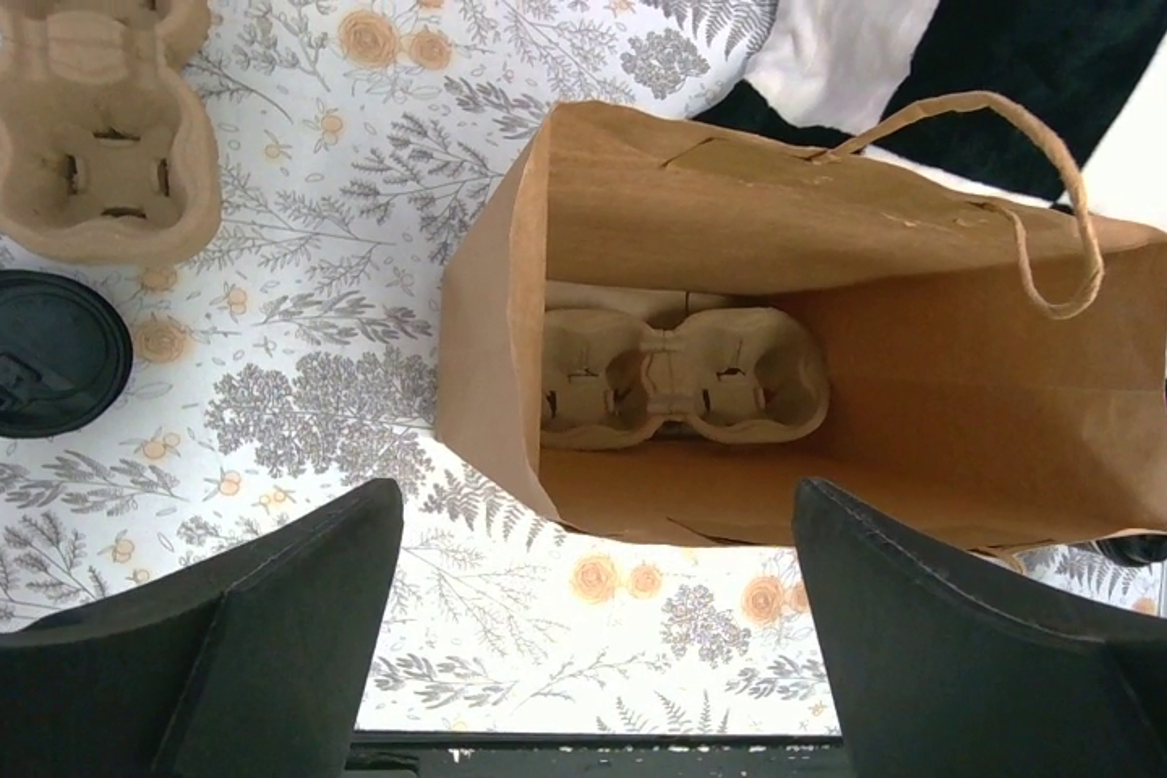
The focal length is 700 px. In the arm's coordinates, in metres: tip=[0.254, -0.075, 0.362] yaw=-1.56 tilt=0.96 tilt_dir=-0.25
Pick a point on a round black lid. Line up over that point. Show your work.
Round black lid: at (23, 333)
Spot straight below the gripper: (534, 468)
Error right in the image ≈ -0.222 m
Error up in the image ≈ 0.061 m
Image right, in the arm's axes = (cos(yaw), sin(yaw)) = (cos(-1.56), sin(-1.56)) = (0.011, -1.000)
Image up, in the arm's axes = (-sin(yaw), cos(yaw)) = (1.000, 0.011)
Move = error right * image right + error up * image up = -0.222 * (0.011, -1.000) + 0.061 * (1.000, 0.011) = (0.059, 0.223) m
Target = tip + move = (0.254, -0.075) + (0.059, 0.223) = (0.313, 0.148) m
Distance to move = sqrt(0.059^2 + 0.223^2) = 0.231 m
Lined up before moving (within 0.02 m)? 0.231 >= 0.02, so no
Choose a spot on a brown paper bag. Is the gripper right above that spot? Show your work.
Brown paper bag: at (992, 433)
Spot straight below the gripper: (534, 468)
Error right in the image ≈ 0.253 m
Error up in the image ≈ 0.010 m
Image right, in the arm's axes = (cos(yaw), sin(yaw)) = (cos(-1.56), sin(-1.56)) = (0.011, -1.000)
Image up, in the arm's axes = (-sin(yaw), cos(yaw)) = (1.000, 0.011)
Move = error right * image right + error up * image up = 0.253 * (0.011, -1.000) + 0.010 * (1.000, 0.011) = (0.013, -0.253) m
Target = tip + move = (0.254, -0.075) + (0.013, -0.253) = (0.267, -0.328) m
Distance to move = sqrt(0.013^2 + (-0.253)^2) = 0.253 m
Lined up (within 0.02 m)? 0.253 >= 0.02, so no
